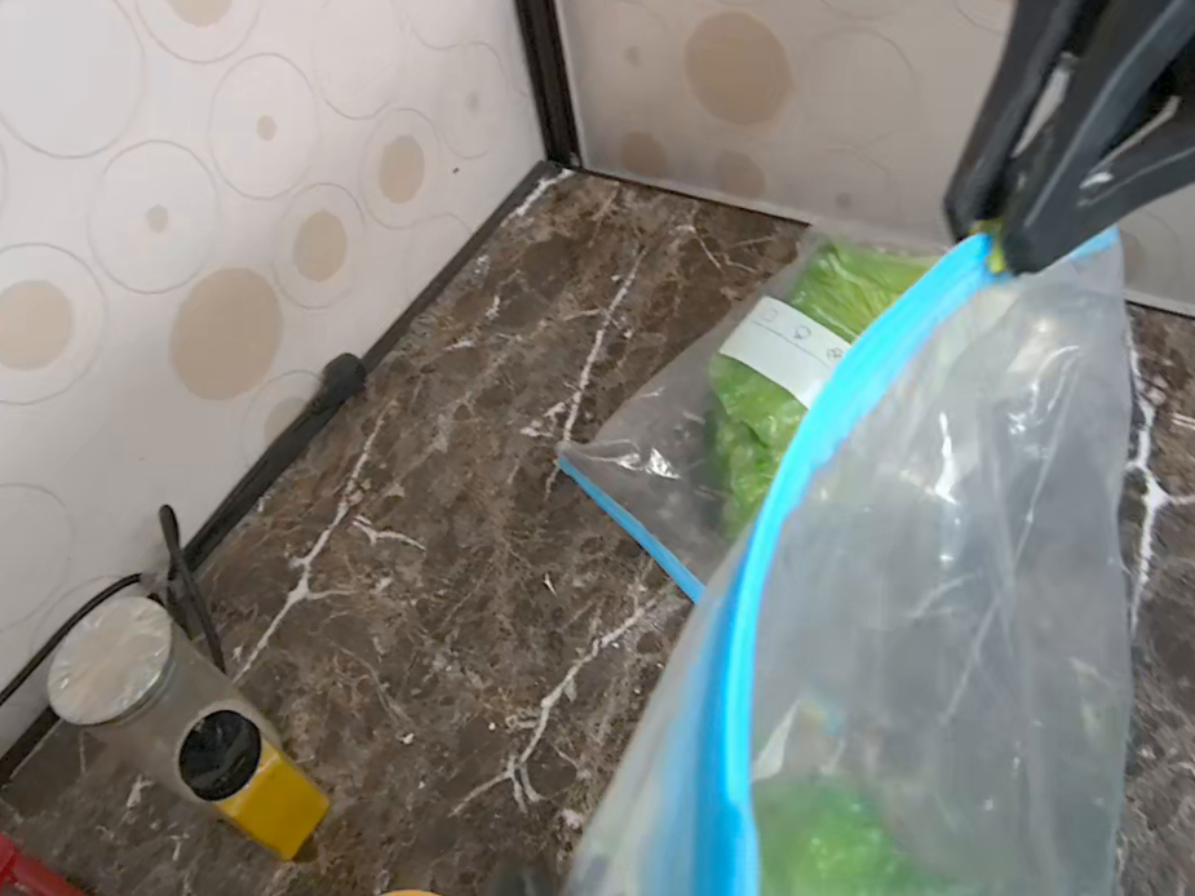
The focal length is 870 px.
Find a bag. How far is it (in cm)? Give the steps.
Location: (678, 461)
Edges: (624, 528), (830, 235)
Size in the image = √((830 - 624)² + (528 - 235)²) = 358 px
Real size ≈ 24.8 cm
Depth = focal length × real size / size in the image = 870 × 24.8 / 358 = 60.3 cm
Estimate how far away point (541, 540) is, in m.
0.647
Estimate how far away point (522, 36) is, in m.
0.898
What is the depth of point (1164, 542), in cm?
55.2
